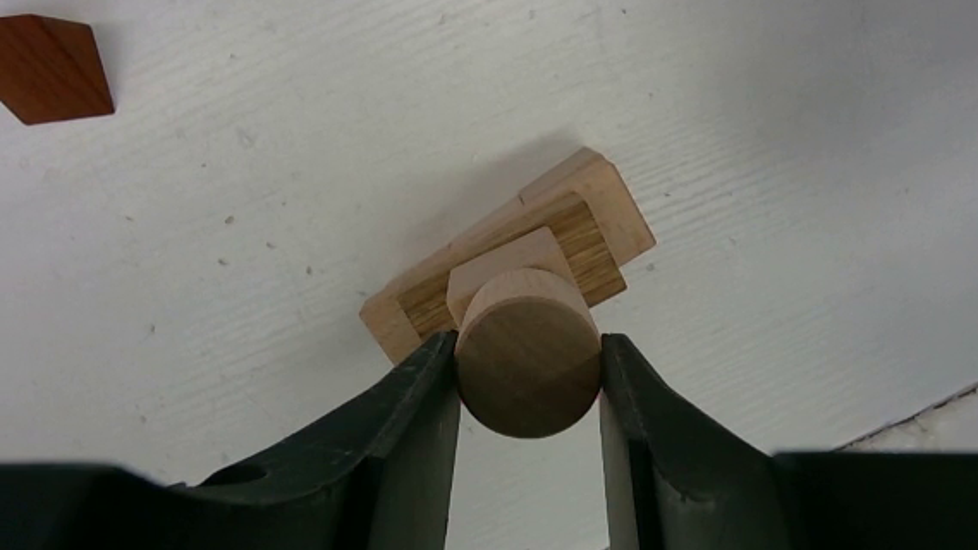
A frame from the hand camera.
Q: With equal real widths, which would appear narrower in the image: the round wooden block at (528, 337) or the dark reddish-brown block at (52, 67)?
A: The dark reddish-brown block
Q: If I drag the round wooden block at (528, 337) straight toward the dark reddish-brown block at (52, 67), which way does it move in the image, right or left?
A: Left
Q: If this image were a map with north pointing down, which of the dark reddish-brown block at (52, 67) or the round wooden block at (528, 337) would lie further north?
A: The round wooden block
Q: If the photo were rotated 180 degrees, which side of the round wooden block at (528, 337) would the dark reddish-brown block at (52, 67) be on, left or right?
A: Right
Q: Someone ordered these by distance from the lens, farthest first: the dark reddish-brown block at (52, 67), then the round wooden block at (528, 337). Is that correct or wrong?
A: Correct
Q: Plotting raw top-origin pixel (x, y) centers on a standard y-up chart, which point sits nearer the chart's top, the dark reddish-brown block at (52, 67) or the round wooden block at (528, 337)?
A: The round wooden block
